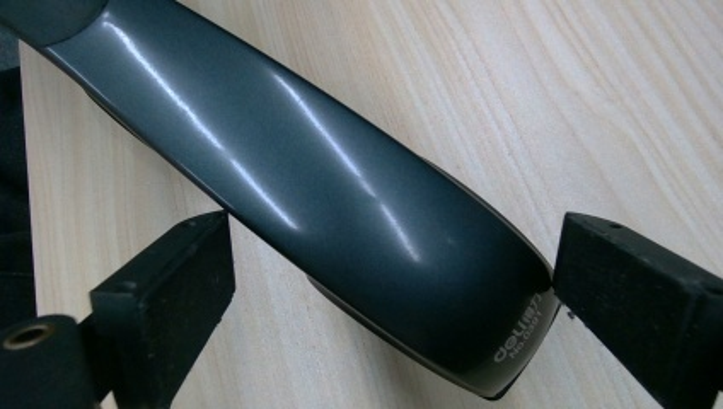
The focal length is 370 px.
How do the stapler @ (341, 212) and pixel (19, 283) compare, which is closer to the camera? the stapler @ (341, 212)
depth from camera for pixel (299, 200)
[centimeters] 8.2 cm
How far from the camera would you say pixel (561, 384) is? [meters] 0.133 m
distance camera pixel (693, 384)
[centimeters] 6.1 cm
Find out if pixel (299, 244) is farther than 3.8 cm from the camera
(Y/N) Y
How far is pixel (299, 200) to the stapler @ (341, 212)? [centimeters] 1.0 cm
